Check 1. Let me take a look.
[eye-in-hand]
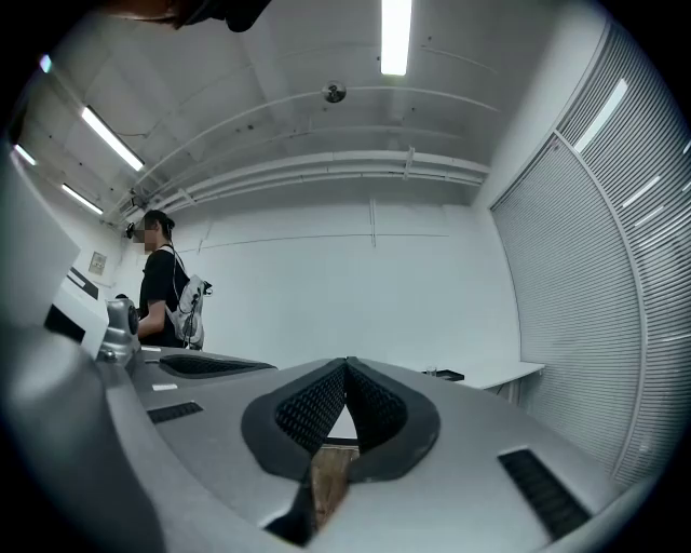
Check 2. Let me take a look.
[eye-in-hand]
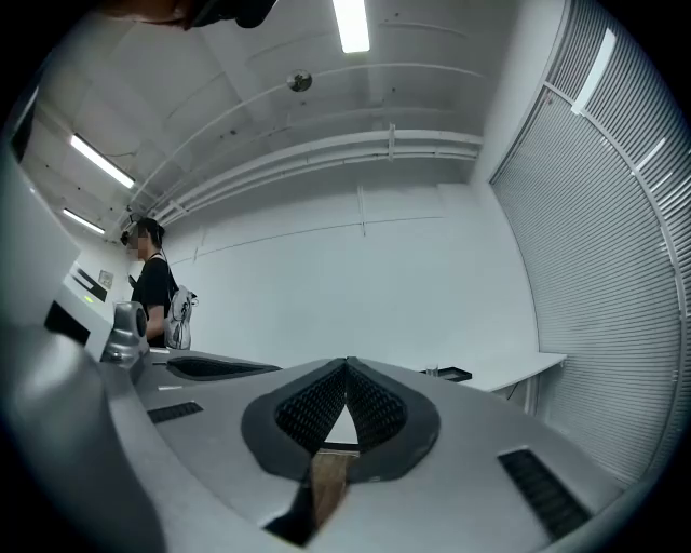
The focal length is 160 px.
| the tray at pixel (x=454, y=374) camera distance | 2.8 feet |
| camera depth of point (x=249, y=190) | 6.9 feet |
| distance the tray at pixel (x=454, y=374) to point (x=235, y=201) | 10.6 feet |
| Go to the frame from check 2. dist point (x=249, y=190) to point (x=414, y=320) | 9.0 feet |
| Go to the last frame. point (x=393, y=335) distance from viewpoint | 4.1 feet |
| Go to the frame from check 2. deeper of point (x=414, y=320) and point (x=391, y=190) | point (x=391, y=190) |
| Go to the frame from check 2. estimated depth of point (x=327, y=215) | 5.5 feet |
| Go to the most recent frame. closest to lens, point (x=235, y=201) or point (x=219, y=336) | point (x=219, y=336) |
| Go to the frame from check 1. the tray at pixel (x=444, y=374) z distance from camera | 3.4 feet |
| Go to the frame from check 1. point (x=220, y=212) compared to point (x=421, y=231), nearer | point (x=421, y=231) |
